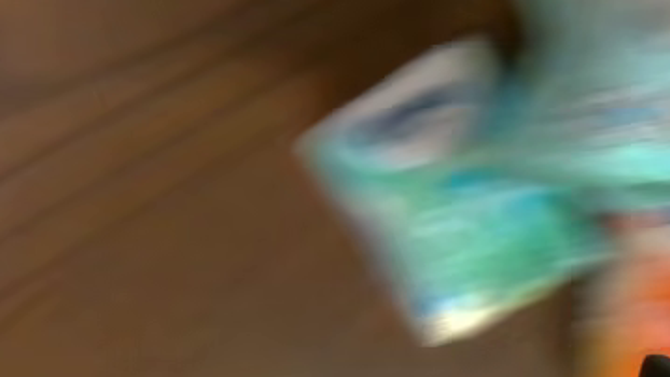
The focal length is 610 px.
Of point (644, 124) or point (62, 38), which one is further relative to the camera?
point (62, 38)

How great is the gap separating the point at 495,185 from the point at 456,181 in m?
0.011

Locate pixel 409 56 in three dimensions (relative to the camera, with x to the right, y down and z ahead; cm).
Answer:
(2.5, -4.4, 20.5)

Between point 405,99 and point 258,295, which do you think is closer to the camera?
point 405,99

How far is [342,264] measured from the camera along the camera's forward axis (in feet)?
0.678

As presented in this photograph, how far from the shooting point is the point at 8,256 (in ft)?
0.725

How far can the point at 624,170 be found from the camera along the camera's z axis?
0.159 metres

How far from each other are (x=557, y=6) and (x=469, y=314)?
0.090 meters

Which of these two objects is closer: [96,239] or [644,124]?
[644,124]

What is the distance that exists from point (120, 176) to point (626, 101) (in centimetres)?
16.5

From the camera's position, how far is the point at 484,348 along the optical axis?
0.200 m

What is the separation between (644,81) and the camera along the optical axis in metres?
0.156

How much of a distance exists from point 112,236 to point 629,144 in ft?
0.556

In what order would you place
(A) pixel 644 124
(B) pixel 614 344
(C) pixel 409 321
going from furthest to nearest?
(C) pixel 409 321 → (B) pixel 614 344 → (A) pixel 644 124

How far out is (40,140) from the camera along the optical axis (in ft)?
0.724

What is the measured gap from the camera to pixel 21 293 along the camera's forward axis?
8.67 inches

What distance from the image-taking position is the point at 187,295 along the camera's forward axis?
21.3cm

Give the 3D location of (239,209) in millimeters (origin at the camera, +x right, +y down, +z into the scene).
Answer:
(-33, 8, 211)

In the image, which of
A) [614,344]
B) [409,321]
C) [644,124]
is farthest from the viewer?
[409,321]

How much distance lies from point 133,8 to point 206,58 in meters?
0.033

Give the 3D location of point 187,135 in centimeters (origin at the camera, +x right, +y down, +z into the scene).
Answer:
(-5.2, -1.9, 21.4)

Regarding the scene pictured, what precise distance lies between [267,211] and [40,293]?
91 millimetres

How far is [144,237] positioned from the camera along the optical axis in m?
0.215
